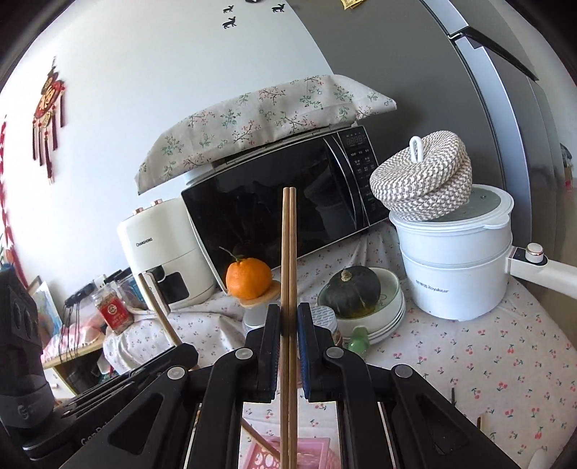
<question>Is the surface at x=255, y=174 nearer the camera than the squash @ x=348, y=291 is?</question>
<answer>No.</answer>
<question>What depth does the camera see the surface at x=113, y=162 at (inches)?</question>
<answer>24.4 in.</answer>
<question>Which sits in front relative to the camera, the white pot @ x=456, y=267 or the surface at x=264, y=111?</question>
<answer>The white pot @ x=456, y=267.</answer>
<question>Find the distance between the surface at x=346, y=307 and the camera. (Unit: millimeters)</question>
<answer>338 mm.</answer>
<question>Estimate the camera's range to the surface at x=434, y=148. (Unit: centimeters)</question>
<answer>25.7 cm.</answer>
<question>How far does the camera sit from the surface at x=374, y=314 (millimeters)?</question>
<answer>305 mm.</answer>
